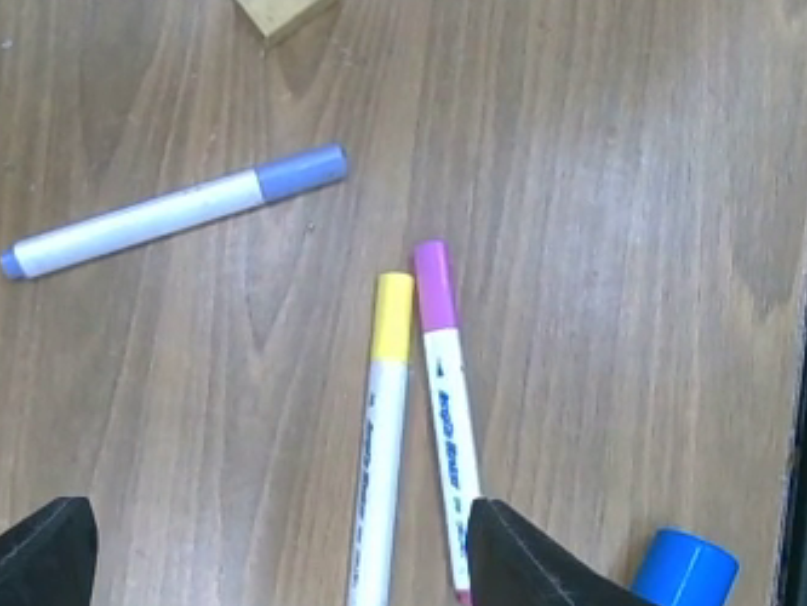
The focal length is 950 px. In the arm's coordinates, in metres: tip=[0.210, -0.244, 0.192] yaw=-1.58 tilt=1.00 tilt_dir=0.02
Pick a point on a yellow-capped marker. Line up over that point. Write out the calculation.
Yellow-capped marker: pixel (396, 287)
Where the gripper would land: (321, 523)
Gap right in the picture ≈ 0.025 m
Gap up in the picture ≈ 0.078 m
Picture right, in the arm's axes = (cos(yaw), sin(yaw)) = (cos(-1.58), sin(-1.58)) = (-0.009, -1.000)
Picture up, in the arm's axes = (-sin(yaw), cos(yaw)) = (1.000, -0.009)
Move = gap right × picture right + gap up × picture up = 0.025 × (-0.009, -1.000) + 0.078 × (1.000, -0.009) = (0.078, -0.026) m
New position = tip + move = (0.210, -0.244) + (0.078, -0.026) = (0.288, -0.270) m
Length of the move = √(0.078² + (-0.026)²) = 0.082 m
Lined up to begin with (within 0.02 m)? 0.082 ≥ 0.02, so no
